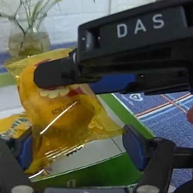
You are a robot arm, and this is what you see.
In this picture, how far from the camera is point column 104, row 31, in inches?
3.5
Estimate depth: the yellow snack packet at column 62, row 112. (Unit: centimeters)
15.6
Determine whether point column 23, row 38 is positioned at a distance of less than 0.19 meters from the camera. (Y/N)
N
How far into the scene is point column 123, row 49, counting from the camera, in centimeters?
8.3
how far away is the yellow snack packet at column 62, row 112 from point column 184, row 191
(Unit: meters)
0.111
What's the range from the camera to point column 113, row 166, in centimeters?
19.5
